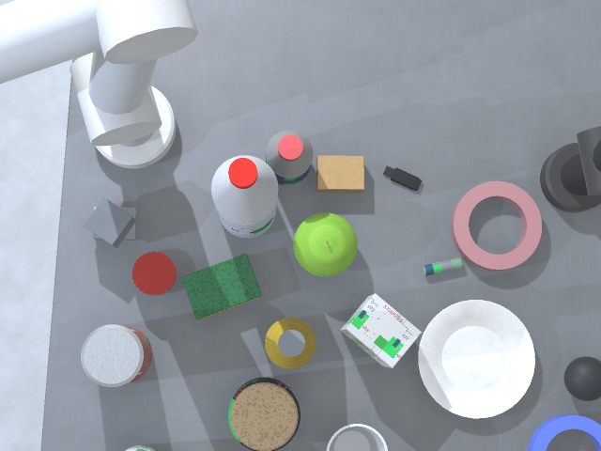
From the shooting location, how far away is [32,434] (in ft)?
7.113

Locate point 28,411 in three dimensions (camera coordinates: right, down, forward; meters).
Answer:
(-0.554, 0.378, 2.173)

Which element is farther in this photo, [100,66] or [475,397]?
[475,397]

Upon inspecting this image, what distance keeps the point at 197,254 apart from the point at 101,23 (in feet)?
1.725

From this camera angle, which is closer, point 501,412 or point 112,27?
point 112,27

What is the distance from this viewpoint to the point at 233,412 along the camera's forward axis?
1.255 meters

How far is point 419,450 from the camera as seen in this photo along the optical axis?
1365 millimetres

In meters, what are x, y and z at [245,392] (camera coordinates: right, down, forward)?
(-0.065, 0.197, 1.258)

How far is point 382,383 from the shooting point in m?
1.373

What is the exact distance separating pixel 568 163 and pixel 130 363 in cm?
59.9

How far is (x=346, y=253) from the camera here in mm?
1323

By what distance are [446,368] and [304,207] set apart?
278 millimetres

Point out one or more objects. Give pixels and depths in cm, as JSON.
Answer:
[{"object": "cube", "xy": [110, 223], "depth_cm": 131.5}, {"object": "plug", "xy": [403, 178], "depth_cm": 139.6}]

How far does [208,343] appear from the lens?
1371 mm

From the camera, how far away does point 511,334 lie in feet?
4.509

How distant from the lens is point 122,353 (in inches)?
49.48

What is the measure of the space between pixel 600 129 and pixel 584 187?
0.368ft

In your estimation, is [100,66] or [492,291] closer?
[100,66]
